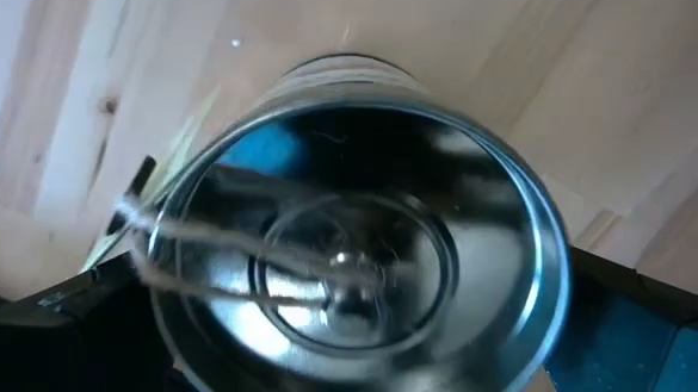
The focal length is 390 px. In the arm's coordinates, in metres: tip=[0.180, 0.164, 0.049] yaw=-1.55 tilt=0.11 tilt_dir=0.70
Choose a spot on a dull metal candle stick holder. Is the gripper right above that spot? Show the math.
Dull metal candle stick holder: pixel (352, 249)
Where the gripper would land: (354, 248)
Gap right in the image ≈ -0.001 m
Gap up in the image ≈ 0.014 m
Image right, in the arm's axes = (cos(yaw), sin(yaw)) = (cos(-1.55), sin(-1.55)) = (0.021, -1.000)
Image up, in the arm's axes = (-sin(yaw), cos(yaw)) = (1.000, 0.021)
Move = gap right × image right + gap up × image up = -0.001 × (0.021, -1.000) + 0.014 × (1.000, 0.021) = (0.014, 0.001) m
Target = tip + move = (0.180, 0.164) + (0.014, 0.001) = (0.194, 0.165) m
Distance to move = √(0.014² + 0.001²) = 0.014 m
Lined up (within 0.02 m)? 0.014 < 0.02, so yes
